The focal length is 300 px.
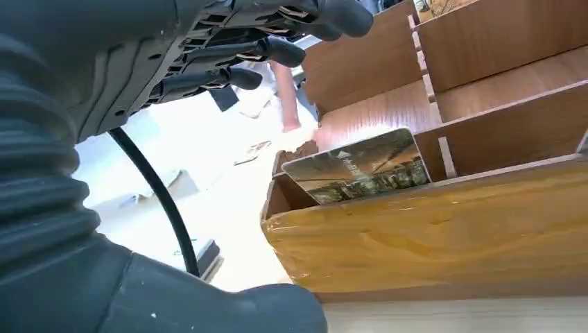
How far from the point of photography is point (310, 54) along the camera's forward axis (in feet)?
0.778

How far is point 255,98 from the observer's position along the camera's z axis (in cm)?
75.8

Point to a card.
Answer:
[360,166]

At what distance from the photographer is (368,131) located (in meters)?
0.216

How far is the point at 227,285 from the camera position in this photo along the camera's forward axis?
0.244m

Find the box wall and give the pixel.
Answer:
[443,229]

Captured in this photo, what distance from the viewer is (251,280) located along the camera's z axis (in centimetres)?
23.7
